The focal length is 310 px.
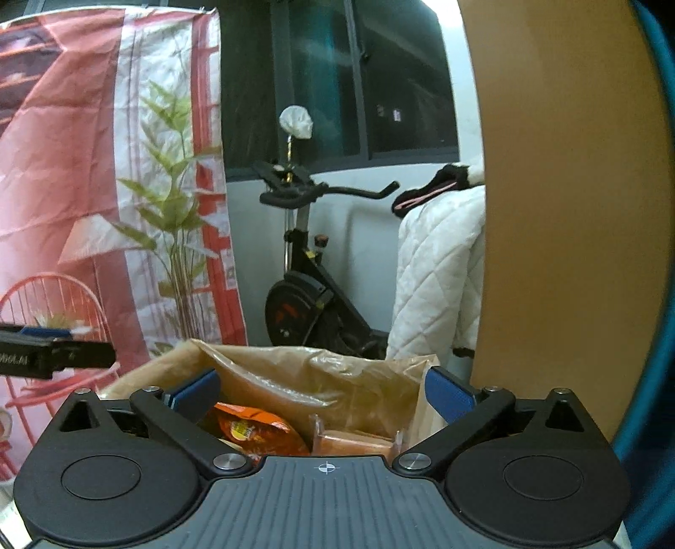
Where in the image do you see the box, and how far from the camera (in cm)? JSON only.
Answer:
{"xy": [295, 375], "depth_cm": 33.6}

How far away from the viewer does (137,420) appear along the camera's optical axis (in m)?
0.072

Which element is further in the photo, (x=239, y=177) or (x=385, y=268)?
(x=239, y=177)

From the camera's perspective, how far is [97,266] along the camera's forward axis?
0.761m

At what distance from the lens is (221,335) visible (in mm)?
1114

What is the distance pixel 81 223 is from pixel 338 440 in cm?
90.8

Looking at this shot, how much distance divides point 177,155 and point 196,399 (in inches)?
40.20

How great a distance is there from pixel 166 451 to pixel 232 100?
1.781 meters

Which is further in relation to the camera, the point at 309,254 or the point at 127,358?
the point at 309,254

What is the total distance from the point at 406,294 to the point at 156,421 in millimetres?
697

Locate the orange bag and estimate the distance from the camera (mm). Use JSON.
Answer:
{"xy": [252, 430], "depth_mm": 315}

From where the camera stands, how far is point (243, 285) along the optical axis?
152.5 cm

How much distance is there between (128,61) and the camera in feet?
2.133

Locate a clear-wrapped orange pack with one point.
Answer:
(359,443)

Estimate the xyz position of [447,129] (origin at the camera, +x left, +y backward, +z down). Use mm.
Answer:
(-481, -1063, -658)

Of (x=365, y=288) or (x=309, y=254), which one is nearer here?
(x=309, y=254)

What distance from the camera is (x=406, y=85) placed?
1.127 meters

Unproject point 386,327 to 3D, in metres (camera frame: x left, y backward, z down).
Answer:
(-0.257, -1.352, 0.140)

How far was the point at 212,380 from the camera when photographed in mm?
113

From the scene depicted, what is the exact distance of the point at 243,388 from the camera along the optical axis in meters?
0.357
